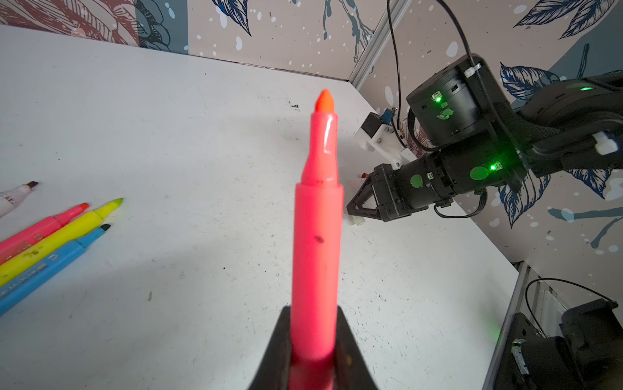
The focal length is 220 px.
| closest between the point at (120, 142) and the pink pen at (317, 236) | The pink pen at (317, 236). |
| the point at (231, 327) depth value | 216 millimeters. |
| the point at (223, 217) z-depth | 279 millimeters. |
